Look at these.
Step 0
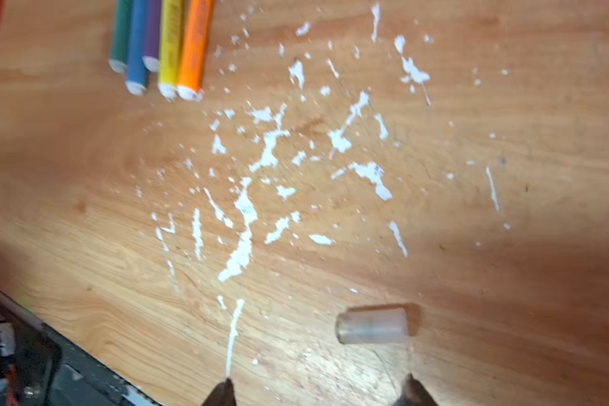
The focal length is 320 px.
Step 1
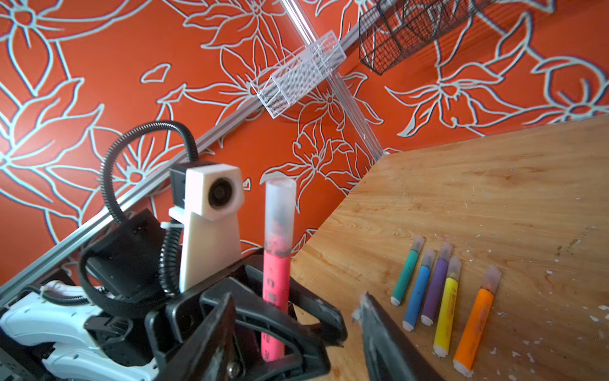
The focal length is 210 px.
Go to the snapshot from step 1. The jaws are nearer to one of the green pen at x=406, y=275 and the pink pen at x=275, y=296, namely the pink pen.
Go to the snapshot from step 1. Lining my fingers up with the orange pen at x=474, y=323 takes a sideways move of 0.22 meters to the right.
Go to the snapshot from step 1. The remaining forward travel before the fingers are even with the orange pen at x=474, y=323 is 0.09 meters.
